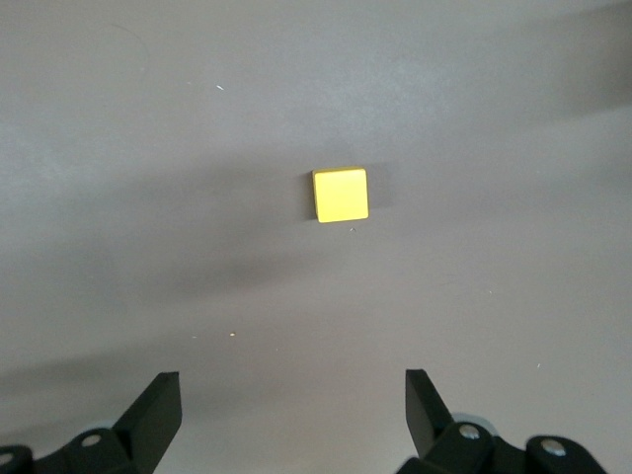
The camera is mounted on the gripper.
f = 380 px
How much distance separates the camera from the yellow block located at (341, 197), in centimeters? 37.5 centimetres.
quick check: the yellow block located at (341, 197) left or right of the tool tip Right.
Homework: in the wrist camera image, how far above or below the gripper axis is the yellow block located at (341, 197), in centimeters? 7.5 centimetres up.
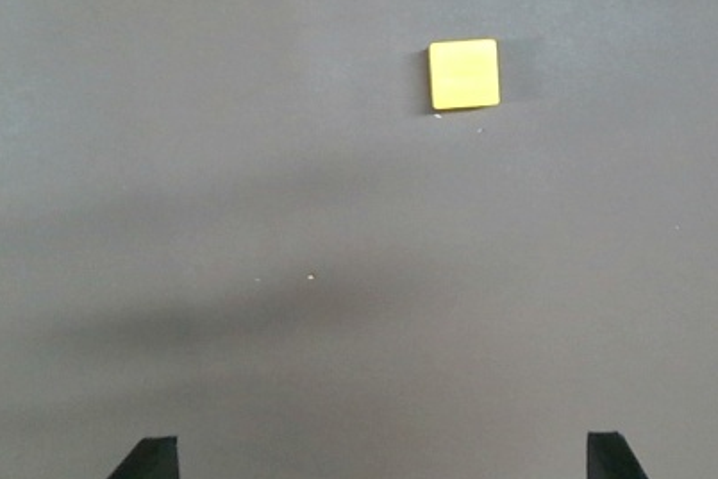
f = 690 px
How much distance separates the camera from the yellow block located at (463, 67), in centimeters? 51.8 centimetres.
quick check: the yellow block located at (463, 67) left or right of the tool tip Right.
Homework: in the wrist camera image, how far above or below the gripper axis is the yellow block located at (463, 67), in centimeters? 11.4 centimetres up.
